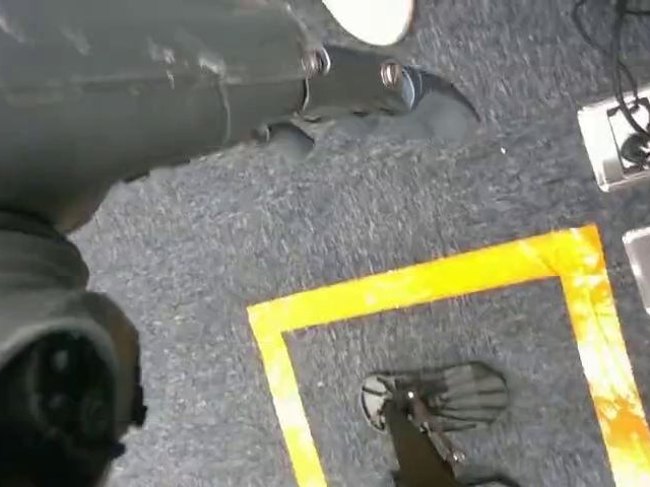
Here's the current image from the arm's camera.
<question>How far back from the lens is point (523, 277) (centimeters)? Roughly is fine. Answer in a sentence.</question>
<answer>The range from the camera to point (523, 277) is 60 cm.</answer>
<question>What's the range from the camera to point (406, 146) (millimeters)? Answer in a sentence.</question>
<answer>Looking through the camera, point (406, 146) is about 649 mm away.</answer>
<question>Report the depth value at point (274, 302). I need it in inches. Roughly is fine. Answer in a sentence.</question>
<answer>Measured from the camera, point (274, 302) is 32 in away.</answer>
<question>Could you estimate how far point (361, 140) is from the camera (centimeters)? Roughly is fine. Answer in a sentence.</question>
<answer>Looking through the camera, point (361, 140) is about 68 cm away.</answer>
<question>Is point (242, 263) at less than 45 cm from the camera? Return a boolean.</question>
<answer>false</answer>
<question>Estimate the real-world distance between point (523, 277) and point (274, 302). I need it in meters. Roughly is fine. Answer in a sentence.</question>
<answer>Measured point to point, point (523, 277) and point (274, 302) are 0.43 m apart.</answer>
